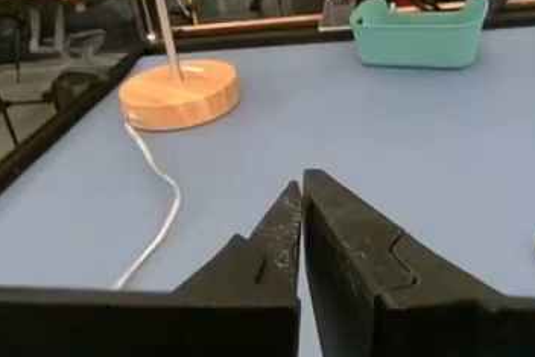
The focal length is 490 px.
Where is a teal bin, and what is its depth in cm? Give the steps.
Location: (411, 40)
Edge pixels: (355, 35), (481, 31)
Apparent span = √((481 − 355)² + (35 − 31)²) = 126 px
Real span ≈ 14.4 cm
Distance = focal length × real span / apparent span = 490 × 14.4 / 126 = 56.0 cm
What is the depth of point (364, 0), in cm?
70.3
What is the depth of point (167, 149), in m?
0.50
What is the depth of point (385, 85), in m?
0.57
